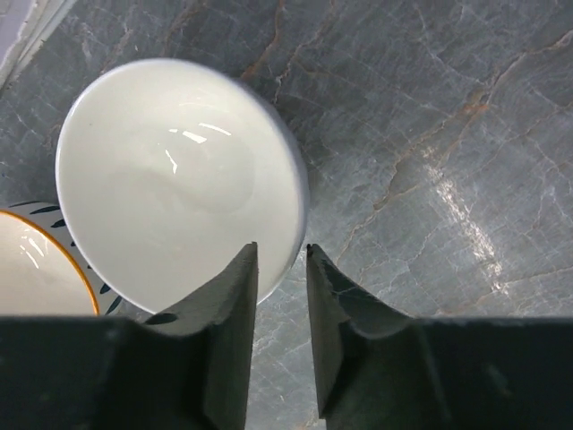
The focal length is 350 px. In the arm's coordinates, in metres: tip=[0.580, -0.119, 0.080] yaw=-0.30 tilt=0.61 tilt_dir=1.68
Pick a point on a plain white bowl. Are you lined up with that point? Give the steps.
Plain white bowl: pixel (180, 170)
Going straight down, the gripper lands at: (282, 255)
Offset right in the picture ≈ -0.066 m
Offset up in the picture ≈ 0.026 m
Picture right, in the arm's axes = (cos(yaw), sin(yaw)) = (cos(-0.30), sin(-0.30)) = (0.955, -0.296)
Picture up, in the arm's axes = (-sin(yaw), cos(yaw)) = (0.296, 0.955)
Move = offset right × picture right + offset up × picture up = -0.066 × (0.955, -0.296) + 0.026 × (0.296, 0.955) = (-0.055, 0.044) m
Target = tip + move = (0.580, -0.119) + (-0.055, 0.044) = (0.525, -0.075) m
Distance to move = √((-0.055)² + 0.044²) = 0.070 m
Lined up (within 0.02 m)? 0.070 ≥ 0.02, so no
